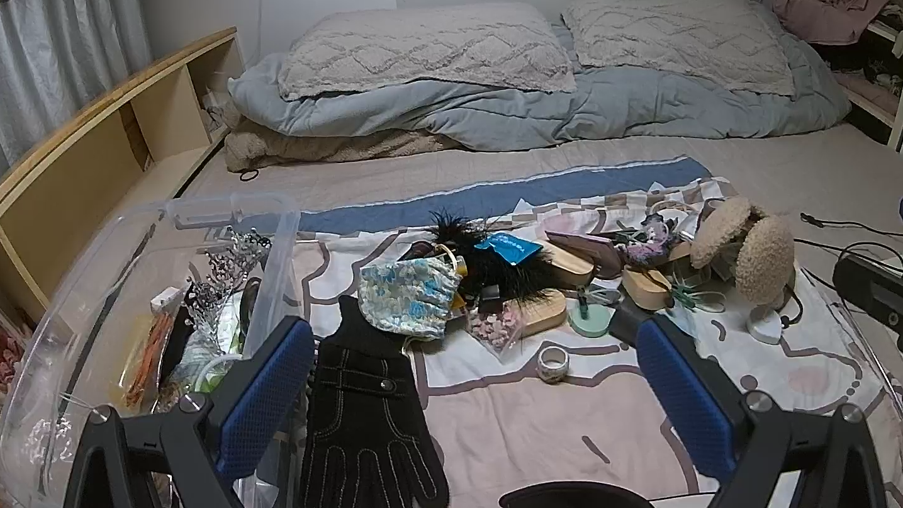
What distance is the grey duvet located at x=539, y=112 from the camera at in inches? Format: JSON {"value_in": 32.4}
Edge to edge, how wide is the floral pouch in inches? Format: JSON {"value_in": 4.7}
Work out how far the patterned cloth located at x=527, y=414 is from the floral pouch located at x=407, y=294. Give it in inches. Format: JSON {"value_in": 7.8}
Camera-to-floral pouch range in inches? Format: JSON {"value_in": 17.9}
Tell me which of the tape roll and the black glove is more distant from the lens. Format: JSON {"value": "tape roll"}
